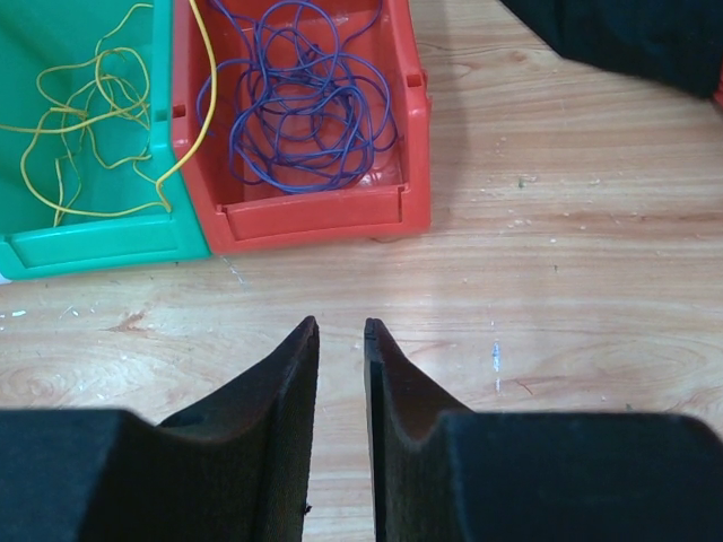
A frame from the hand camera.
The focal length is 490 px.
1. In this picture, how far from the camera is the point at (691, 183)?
27.9 centimetres.
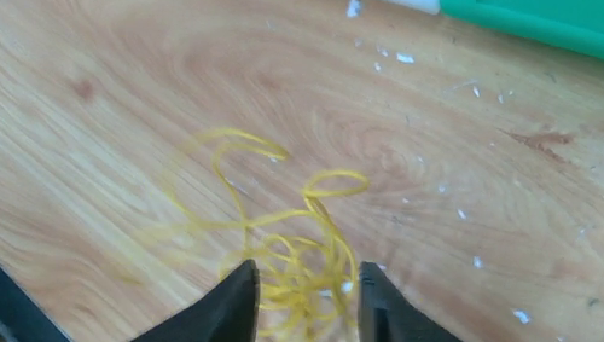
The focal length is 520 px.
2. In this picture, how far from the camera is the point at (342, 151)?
24.4 centimetres.
